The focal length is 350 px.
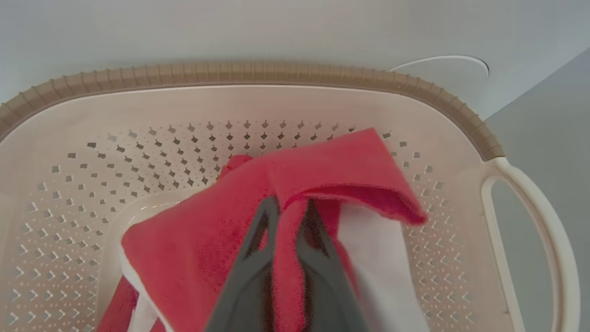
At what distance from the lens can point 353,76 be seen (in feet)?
0.75

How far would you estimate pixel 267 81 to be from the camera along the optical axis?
236 mm

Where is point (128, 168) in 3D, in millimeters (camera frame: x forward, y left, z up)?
(274, 135, -2)

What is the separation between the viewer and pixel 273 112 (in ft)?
0.85

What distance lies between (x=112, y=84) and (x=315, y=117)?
5.61 inches

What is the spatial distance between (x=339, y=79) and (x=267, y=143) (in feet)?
0.27

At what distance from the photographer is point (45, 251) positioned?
0.22m

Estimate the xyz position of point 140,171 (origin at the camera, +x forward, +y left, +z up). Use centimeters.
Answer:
(28.0, 12.8, -0.5)

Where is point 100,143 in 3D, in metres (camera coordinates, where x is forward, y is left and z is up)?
(0.246, 0.143, 0.017)

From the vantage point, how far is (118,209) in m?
0.28

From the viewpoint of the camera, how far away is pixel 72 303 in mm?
234

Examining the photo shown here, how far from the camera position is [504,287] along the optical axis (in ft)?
0.65

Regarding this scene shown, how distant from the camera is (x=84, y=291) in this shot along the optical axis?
0.809ft

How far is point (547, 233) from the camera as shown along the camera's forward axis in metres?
0.18

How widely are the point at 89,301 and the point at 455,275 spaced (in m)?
0.27

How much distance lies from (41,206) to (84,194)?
37mm

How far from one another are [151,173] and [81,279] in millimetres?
96

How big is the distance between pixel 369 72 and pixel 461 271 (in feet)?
0.48
